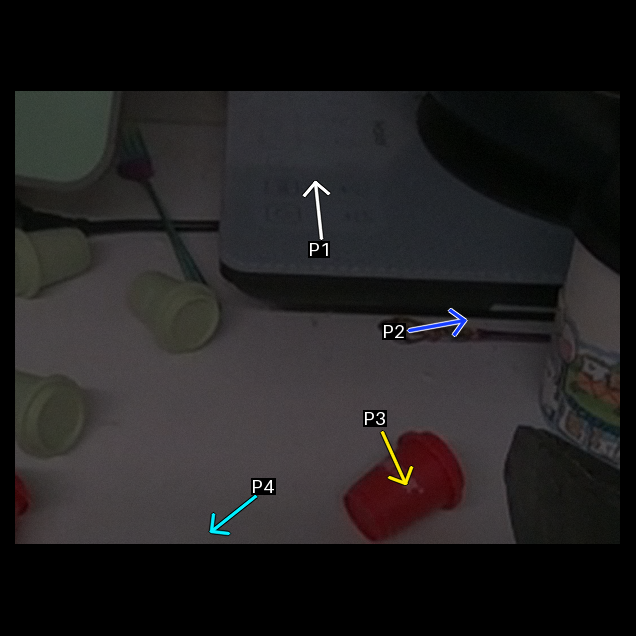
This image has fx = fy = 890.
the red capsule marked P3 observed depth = 36 cm
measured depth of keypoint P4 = 36 cm
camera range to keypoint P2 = 48 cm
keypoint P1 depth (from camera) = 49 cm
